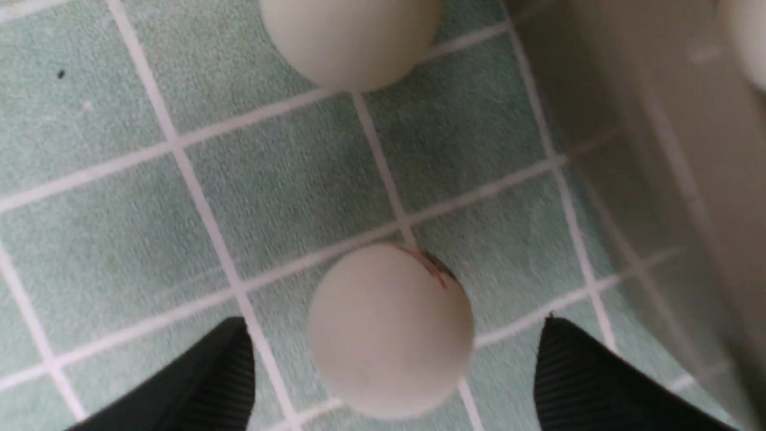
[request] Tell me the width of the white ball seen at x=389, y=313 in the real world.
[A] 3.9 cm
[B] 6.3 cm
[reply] A
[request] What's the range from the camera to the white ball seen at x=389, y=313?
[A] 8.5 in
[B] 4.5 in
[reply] B
